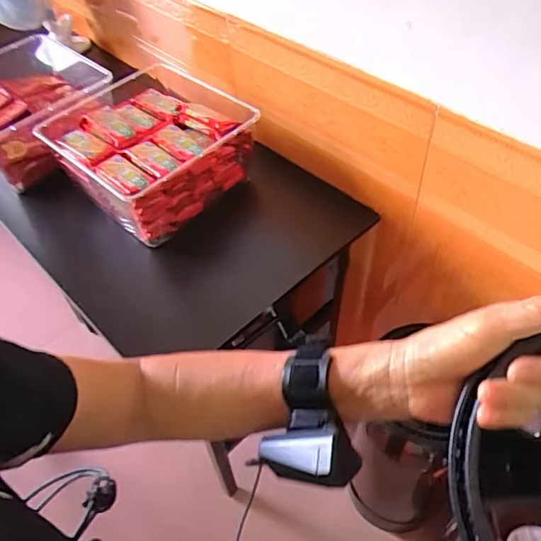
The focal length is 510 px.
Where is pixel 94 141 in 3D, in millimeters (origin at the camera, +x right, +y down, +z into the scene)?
(-297, -218, 865)

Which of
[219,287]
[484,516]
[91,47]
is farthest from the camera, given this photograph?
[91,47]

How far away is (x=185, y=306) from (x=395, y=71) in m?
0.533

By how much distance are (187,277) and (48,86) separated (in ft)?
1.703

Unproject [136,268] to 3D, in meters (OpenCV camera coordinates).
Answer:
(-0.245, -0.005, 0.933)

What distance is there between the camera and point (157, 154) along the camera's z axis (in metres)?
0.822

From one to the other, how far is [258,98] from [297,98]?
10.3cm

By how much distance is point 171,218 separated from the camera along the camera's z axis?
0.888 metres

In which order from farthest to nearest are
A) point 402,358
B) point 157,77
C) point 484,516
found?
point 157,77, point 402,358, point 484,516

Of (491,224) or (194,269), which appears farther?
(194,269)

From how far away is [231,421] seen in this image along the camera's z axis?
1.262 feet

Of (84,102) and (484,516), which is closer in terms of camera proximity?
(484,516)

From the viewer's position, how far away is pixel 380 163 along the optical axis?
85.3 cm

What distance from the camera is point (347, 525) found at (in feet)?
4.190

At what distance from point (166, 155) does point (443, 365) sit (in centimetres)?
63.8

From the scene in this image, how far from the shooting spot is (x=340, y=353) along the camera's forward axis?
36.1cm

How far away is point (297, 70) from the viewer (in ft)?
2.804

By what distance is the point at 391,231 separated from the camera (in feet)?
3.460

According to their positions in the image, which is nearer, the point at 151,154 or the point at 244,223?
the point at 151,154

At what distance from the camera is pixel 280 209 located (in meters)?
0.953

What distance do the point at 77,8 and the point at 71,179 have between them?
535 millimetres

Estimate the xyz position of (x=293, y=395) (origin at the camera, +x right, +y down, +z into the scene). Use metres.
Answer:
(0.016, 0.088, 0.360)

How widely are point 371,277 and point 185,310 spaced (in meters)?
0.437
